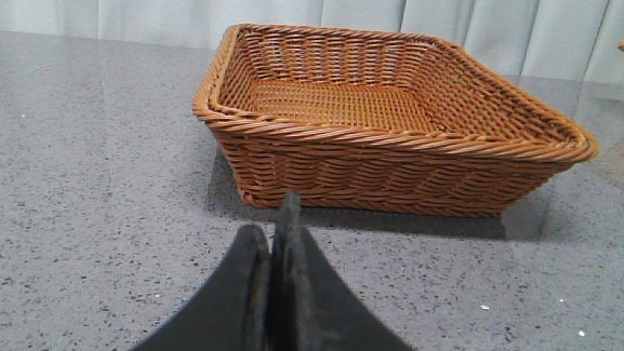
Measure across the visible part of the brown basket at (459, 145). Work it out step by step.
Physical size: about 23.9 cm
Edge pixels: (194, 112), (588, 133)
Size in pixels = sqrt((588 - 194)^2 + (133 - 112)^2) = 395 px
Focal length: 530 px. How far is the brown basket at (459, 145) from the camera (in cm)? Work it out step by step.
Distance = focal length * physical size / size in pixels = 530 * 23.9 / 395 = 32.1 cm
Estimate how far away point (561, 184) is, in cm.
42.0
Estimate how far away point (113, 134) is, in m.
0.436
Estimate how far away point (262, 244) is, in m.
0.111
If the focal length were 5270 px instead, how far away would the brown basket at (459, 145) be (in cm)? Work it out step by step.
Distance = focal length * physical size / size in pixels = 5270 * 23.9 / 395 = 318.9 cm
